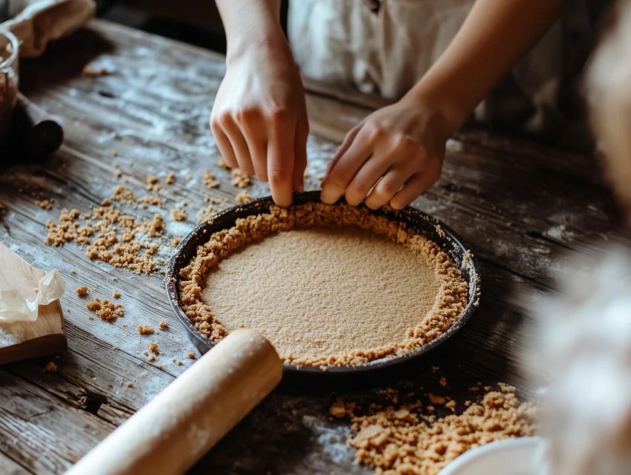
[request] I'd like the distance from the camera to the pressed crumb base. I need it in mm.
[reply] 696 mm or so.
[request] What is the longest dimension of the pressed crumb base? I need it in mm.
[reply] I make the pressed crumb base about 224 mm.
